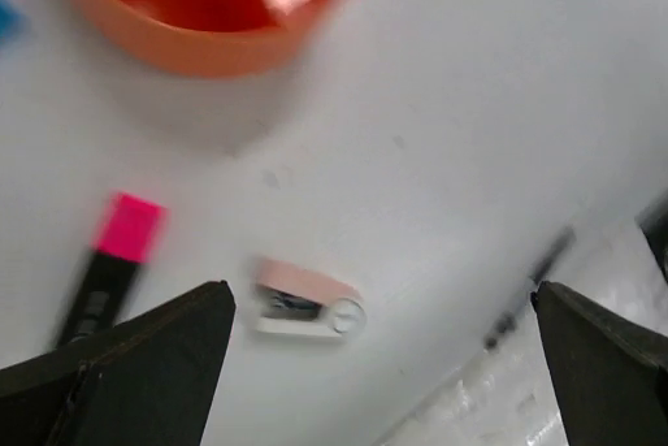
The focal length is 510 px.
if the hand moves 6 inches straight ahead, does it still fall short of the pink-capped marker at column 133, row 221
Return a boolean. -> false
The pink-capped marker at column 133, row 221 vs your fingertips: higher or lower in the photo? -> In the photo, the pink-capped marker at column 133, row 221 appears higher than the fingertips.
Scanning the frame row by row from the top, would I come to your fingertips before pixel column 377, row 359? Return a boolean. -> True.
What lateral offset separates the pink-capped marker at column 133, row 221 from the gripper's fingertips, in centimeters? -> It comes to 13.5 centimeters to the left.
